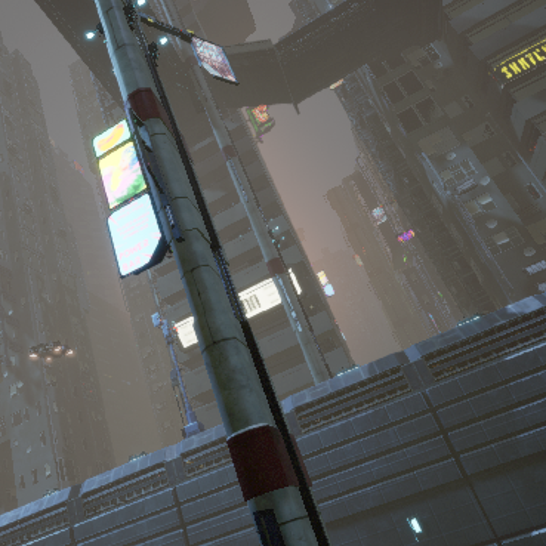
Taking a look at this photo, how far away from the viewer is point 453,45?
39.9 meters

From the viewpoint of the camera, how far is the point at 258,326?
36725mm

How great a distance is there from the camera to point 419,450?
18662 mm

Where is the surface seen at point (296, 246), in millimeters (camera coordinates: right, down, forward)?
(1640, -1788, 37504)

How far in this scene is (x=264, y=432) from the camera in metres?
7.99

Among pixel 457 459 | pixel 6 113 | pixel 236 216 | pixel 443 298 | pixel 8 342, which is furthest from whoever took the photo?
pixel 6 113

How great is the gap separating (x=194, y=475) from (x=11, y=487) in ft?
105

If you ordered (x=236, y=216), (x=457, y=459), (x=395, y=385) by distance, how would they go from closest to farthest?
(x=457, y=459) → (x=395, y=385) → (x=236, y=216)

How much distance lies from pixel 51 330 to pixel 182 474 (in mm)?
33456

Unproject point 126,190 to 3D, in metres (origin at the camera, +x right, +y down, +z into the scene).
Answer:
(-3.79, -2.05, 12.19)

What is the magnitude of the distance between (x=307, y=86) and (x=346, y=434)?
2897cm

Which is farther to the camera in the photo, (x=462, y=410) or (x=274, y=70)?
(x=274, y=70)

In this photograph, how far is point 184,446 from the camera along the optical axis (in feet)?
72.8

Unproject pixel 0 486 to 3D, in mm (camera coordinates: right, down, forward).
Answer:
(-26310, 20542, 40934)

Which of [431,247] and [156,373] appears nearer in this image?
[431,247]

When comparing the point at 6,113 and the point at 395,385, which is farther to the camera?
the point at 6,113

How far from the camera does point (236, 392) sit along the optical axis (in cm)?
836

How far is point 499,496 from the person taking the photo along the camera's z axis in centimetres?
1749

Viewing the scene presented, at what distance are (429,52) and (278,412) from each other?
40.9 meters

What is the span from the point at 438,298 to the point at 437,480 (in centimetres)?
3325

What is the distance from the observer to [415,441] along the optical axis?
1891 cm

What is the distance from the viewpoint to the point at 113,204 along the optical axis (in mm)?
12134

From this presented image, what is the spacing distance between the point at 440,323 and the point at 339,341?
21704mm
